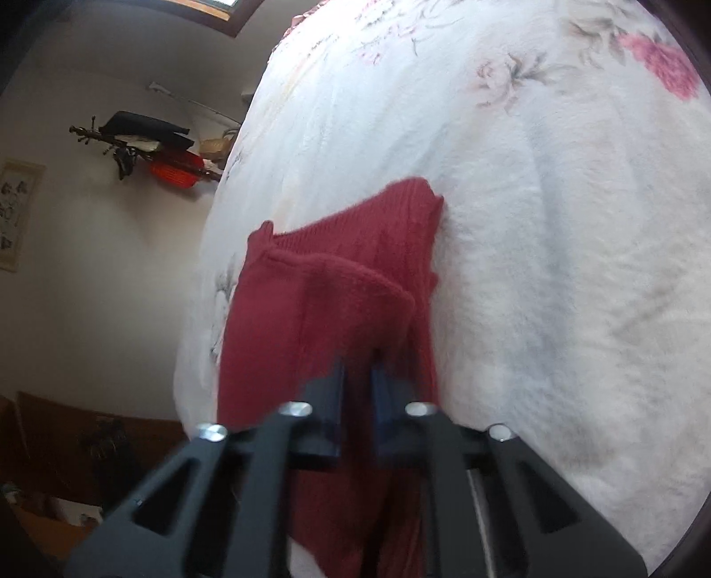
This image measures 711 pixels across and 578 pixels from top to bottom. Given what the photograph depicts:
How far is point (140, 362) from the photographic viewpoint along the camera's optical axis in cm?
160.7

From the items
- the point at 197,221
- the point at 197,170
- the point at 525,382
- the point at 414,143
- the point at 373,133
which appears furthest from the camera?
the point at 197,221

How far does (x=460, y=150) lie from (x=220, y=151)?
2.427 meters

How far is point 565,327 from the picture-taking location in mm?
104

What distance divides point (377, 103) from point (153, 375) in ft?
7.702

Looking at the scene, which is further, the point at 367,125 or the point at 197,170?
the point at 197,170

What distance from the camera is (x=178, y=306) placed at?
191.0 cm

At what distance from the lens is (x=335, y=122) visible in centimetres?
34.3

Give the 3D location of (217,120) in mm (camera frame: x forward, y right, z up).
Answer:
(2013, -1366, 1681)

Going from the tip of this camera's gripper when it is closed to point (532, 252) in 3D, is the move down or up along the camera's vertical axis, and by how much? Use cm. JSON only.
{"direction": "up", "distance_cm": 5.9}

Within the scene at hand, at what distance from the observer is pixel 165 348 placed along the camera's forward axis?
5.896 feet

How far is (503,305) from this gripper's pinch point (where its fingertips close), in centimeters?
8.3

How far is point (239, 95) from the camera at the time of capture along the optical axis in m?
1.788

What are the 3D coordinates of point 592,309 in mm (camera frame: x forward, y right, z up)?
(93, 111, -8)

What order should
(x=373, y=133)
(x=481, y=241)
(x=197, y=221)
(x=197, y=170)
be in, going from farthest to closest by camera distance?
1. (x=197, y=221)
2. (x=197, y=170)
3. (x=373, y=133)
4. (x=481, y=241)

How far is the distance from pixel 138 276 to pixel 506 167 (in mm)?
2361

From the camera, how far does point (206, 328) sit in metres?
0.579

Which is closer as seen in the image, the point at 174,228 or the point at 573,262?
the point at 573,262

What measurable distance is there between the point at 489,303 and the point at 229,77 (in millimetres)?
2562

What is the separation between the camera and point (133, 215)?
155.7cm

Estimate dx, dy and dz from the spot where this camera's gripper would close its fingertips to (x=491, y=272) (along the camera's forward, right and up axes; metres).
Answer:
(0.011, 0.074, 0.048)

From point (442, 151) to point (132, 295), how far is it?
231.7 centimetres

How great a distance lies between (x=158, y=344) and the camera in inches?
69.00

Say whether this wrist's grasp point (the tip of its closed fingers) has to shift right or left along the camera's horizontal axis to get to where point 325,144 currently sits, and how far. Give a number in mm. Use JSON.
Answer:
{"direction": "left", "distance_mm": 47}

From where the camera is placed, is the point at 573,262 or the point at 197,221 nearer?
the point at 573,262

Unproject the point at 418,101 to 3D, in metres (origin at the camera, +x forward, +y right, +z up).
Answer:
(0.226, 0.063, 0.198)
